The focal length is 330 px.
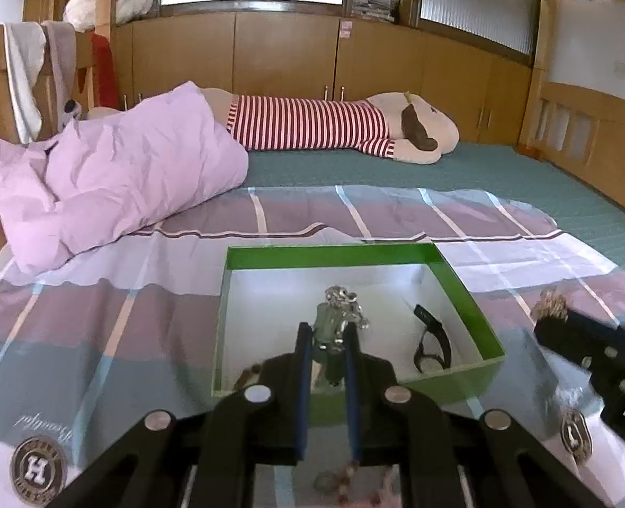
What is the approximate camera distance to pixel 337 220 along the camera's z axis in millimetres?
617

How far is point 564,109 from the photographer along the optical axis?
3.548 ft

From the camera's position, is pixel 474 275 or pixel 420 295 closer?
pixel 420 295

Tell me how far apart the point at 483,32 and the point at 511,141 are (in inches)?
23.23

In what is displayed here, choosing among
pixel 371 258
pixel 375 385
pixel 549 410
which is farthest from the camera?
pixel 371 258

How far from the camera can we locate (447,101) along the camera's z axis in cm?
122.2

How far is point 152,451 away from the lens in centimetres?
5.2

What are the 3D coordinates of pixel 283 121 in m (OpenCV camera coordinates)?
(-0.090, -0.405, 0.936)

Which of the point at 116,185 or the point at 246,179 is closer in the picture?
the point at 116,185

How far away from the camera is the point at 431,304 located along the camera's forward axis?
40.2 centimetres

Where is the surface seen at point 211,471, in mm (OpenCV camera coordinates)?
(-19, 40, 48)

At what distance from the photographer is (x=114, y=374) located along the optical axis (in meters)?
0.294

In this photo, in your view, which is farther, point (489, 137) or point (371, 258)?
point (489, 137)

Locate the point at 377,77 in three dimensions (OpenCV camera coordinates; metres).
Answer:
(0.250, -0.687, 1.120)

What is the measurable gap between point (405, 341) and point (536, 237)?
18.83 inches

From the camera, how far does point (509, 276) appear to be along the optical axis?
48.6 cm

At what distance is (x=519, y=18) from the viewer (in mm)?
1049

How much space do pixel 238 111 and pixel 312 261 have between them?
69.1 centimetres

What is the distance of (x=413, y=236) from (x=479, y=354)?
1.001 ft

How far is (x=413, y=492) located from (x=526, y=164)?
4.865 feet

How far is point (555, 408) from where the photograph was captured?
257 millimetres

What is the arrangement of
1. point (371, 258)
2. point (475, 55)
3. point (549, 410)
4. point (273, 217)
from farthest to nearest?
1. point (475, 55)
2. point (273, 217)
3. point (371, 258)
4. point (549, 410)

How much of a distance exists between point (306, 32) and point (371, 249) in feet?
3.202
